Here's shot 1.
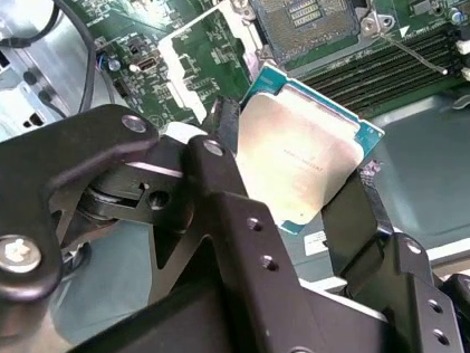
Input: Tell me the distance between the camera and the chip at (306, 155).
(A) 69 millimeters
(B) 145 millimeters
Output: (B)
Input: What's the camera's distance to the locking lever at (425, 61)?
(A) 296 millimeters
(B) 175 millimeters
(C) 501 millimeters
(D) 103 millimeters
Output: (A)
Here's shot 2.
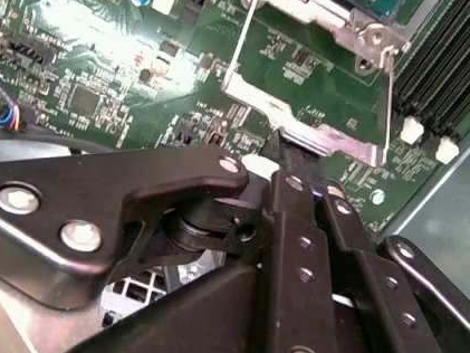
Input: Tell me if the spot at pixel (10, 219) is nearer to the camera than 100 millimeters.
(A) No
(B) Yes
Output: (B)
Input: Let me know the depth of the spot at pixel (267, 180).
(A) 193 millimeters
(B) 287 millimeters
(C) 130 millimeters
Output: (C)
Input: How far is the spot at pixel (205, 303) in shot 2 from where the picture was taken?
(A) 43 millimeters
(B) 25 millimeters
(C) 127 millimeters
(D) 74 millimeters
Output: (D)
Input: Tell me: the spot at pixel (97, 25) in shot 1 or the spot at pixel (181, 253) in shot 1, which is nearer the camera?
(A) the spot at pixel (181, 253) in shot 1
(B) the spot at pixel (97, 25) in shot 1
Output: (A)
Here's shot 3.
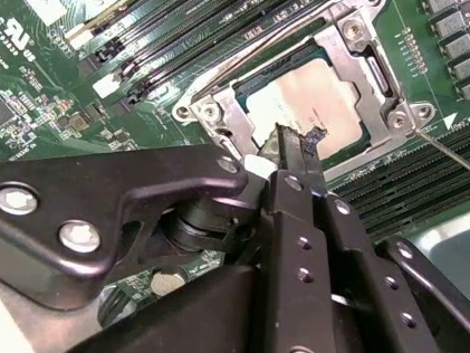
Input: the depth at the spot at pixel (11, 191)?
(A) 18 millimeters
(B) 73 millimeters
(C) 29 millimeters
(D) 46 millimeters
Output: (B)
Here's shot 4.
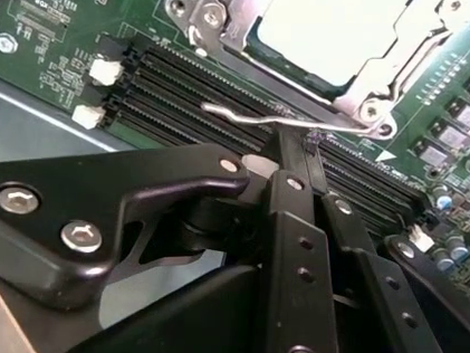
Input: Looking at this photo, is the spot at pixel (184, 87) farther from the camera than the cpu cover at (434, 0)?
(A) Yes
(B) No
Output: (A)
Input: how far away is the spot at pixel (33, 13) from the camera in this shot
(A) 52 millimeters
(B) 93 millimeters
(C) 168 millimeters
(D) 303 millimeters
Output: (C)
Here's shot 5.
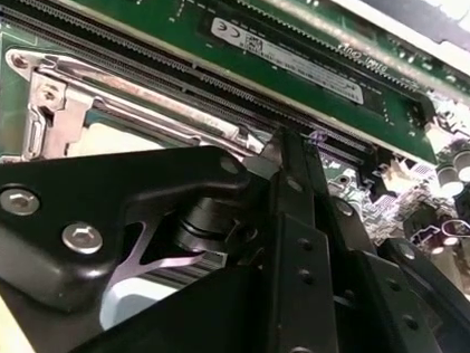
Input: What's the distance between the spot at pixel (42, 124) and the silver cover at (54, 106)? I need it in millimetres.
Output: 12 millimeters
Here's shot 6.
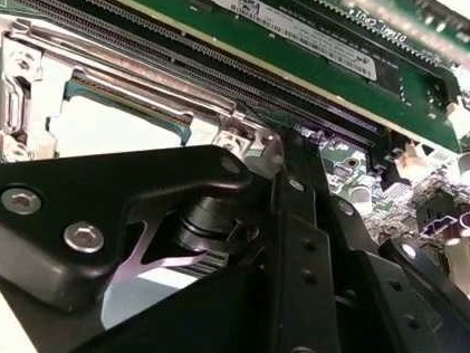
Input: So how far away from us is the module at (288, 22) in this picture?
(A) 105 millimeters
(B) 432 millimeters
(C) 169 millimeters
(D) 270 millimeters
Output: (A)
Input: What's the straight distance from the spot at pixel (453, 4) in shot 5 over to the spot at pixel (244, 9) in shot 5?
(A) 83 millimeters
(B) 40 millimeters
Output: (A)
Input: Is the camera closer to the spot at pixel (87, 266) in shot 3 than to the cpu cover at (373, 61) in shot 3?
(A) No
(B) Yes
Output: (B)
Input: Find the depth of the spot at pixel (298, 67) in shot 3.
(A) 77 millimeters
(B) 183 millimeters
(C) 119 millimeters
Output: (B)
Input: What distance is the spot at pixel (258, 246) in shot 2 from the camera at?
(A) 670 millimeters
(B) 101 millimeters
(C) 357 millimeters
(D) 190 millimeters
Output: (B)
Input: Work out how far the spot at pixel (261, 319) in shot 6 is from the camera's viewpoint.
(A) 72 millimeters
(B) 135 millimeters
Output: (A)
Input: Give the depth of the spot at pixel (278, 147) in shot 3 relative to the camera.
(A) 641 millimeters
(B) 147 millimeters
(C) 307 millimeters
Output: (B)
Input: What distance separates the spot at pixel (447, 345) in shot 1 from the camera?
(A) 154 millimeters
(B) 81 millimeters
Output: (B)
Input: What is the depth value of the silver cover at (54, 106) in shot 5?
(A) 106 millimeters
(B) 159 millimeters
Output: (B)
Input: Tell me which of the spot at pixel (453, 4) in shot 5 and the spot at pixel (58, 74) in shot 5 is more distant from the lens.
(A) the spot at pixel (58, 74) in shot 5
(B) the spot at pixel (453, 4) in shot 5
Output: (A)
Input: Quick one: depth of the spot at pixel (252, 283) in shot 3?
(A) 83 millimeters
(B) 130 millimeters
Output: (A)
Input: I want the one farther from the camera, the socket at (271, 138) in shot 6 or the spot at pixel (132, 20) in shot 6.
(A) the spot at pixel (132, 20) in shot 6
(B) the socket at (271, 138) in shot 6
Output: (B)
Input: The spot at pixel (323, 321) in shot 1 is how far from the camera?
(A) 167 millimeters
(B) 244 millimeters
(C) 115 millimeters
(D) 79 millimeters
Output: (D)
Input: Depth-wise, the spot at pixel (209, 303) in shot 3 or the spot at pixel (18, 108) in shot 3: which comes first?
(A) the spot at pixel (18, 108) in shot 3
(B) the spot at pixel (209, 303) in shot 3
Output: (B)
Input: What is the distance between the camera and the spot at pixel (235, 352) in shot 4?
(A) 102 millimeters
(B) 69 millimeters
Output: (B)
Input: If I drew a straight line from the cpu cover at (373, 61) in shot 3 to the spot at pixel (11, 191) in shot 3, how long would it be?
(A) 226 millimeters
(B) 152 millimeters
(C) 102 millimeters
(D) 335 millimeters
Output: (B)
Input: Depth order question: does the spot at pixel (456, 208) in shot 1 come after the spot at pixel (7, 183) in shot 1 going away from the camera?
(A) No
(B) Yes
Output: (B)
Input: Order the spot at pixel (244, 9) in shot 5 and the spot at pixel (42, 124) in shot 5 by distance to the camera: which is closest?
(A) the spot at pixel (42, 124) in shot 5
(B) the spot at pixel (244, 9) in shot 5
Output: (B)
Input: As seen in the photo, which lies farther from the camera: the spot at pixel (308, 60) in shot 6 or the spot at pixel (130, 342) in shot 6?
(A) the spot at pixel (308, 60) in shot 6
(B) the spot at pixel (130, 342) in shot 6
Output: (A)
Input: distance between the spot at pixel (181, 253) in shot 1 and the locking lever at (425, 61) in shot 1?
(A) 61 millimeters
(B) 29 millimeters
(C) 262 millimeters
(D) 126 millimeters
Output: (C)
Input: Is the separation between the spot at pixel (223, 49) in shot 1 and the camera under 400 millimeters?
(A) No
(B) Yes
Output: (B)
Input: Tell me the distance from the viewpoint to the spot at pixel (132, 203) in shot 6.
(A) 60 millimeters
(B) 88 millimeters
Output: (B)
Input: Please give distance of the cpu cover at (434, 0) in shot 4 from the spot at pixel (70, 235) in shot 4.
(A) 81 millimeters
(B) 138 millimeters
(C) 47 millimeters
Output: (B)
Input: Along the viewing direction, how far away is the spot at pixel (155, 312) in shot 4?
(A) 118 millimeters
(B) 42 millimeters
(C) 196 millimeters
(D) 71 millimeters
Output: (D)
